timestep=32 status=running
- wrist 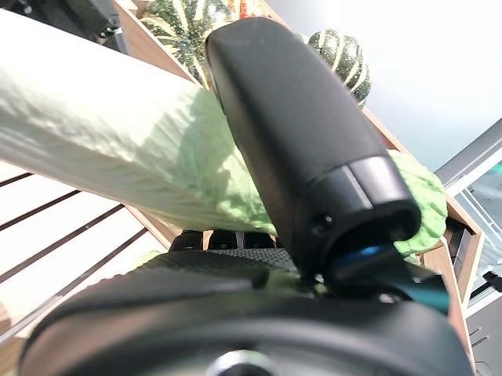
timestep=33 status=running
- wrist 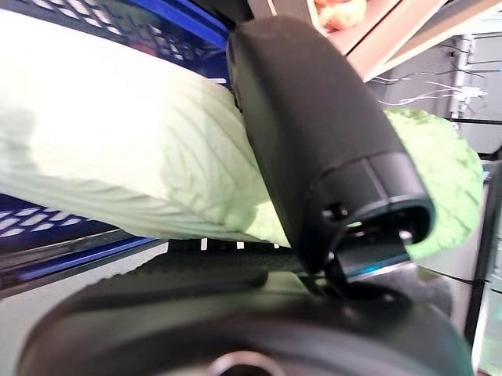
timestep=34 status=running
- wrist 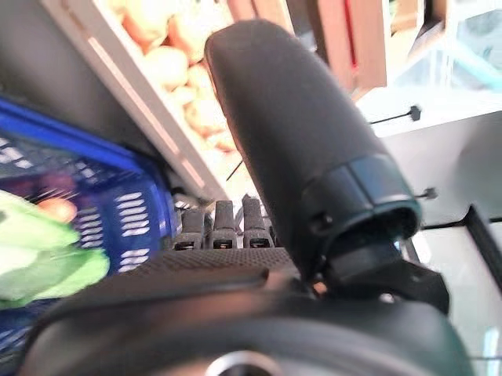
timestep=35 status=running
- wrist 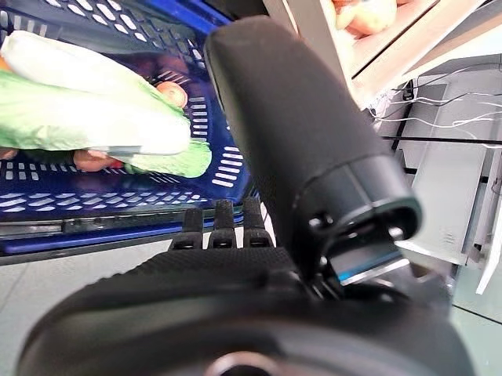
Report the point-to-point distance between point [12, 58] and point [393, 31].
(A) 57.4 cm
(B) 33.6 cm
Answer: A
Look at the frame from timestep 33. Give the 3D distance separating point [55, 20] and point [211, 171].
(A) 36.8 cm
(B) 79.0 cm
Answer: A
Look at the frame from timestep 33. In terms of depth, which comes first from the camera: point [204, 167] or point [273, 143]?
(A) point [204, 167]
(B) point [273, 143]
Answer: B
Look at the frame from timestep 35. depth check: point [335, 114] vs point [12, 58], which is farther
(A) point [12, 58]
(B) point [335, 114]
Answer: A
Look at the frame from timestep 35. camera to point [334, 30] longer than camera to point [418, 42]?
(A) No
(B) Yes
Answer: A
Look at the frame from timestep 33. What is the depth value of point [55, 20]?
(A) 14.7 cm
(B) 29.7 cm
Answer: B
